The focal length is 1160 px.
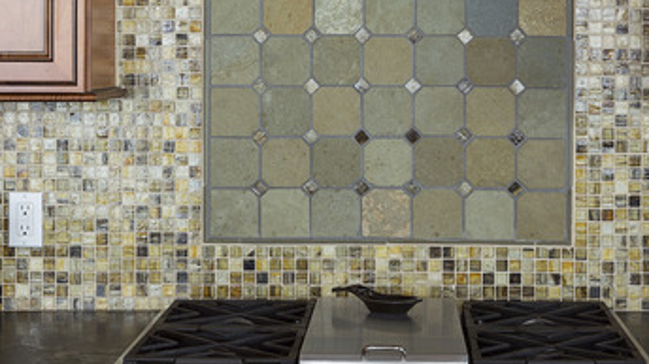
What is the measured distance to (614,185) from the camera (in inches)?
104

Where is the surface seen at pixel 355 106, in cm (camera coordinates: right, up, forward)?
(7, 18, 268)

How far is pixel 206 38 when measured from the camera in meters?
2.68

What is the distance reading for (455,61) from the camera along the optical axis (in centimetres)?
266

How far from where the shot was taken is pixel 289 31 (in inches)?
105

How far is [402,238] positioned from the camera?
2.69 m

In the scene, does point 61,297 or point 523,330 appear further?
point 61,297

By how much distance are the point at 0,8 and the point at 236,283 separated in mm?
816

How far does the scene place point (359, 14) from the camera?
8.72ft

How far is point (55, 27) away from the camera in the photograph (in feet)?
7.71

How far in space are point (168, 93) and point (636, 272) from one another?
1.16 m

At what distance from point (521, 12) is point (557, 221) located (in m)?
0.49

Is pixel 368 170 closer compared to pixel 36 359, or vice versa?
pixel 36 359

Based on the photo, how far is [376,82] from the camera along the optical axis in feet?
8.77

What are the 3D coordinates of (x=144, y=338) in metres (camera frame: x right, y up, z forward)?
(-0.35, -0.30, 2.29)

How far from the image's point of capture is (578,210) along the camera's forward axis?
2649 millimetres

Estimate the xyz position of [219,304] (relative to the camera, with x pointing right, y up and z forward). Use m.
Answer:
(-0.23, -0.27, 2.58)

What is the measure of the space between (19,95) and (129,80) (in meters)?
0.36

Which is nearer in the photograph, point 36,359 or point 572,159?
point 36,359

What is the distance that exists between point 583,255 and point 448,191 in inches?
13.7

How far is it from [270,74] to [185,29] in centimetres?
22
